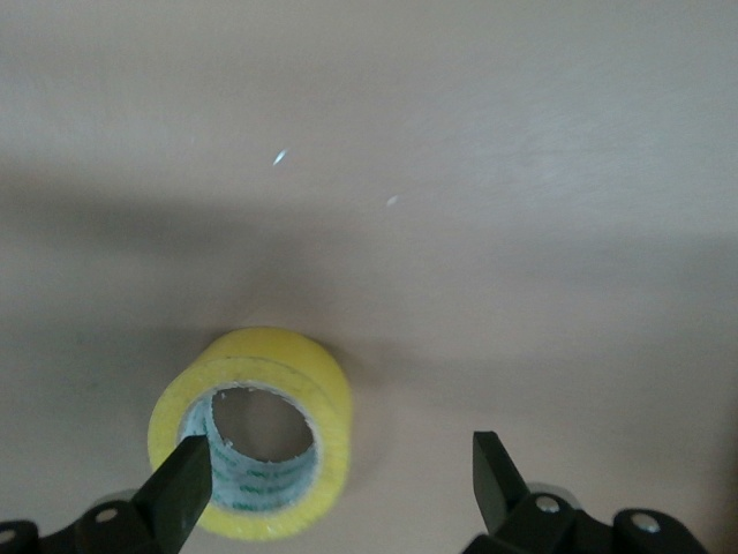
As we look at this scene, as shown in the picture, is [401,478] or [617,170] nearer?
[617,170]

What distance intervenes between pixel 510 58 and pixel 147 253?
0.738 ft

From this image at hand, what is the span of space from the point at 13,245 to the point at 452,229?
249mm

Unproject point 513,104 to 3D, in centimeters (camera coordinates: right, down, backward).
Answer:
(7.6, -9.3, -23.7)

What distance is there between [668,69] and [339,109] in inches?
6.89

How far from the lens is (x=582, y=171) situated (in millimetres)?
244

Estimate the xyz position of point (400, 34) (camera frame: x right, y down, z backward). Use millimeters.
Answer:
(15, -127, -230)

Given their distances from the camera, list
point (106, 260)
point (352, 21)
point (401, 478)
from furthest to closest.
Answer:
point (401, 478) → point (106, 260) → point (352, 21)

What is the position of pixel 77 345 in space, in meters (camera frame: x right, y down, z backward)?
(-0.175, 0.040, -0.262)

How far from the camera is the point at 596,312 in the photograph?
26.0 centimetres

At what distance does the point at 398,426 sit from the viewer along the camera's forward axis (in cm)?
27.4

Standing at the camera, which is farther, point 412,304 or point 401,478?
point 401,478

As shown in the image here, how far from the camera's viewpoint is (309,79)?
234 millimetres

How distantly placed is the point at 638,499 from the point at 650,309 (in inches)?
4.98

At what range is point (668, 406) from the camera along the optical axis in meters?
0.273

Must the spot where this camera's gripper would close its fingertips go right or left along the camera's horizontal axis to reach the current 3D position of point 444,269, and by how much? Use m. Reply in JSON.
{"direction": "right", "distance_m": 0.052}

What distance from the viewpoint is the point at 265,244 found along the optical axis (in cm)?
25.2

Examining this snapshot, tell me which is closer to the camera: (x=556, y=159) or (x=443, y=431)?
(x=556, y=159)

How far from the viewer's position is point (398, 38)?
230 millimetres

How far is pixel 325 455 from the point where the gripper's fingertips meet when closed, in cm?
7.0

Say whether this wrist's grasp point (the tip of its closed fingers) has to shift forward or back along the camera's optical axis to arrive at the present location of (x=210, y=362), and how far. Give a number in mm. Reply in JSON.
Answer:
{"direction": "forward", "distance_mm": 51}

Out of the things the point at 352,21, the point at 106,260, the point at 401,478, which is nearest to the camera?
the point at 352,21

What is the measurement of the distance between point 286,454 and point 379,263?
0.131 m

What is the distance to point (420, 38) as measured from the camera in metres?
0.230

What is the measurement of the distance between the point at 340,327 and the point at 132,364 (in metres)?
0.127

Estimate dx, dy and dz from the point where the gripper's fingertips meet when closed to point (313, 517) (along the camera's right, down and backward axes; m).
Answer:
(-0.021, 0.068, -0.073)

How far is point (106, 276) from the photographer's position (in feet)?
0.835
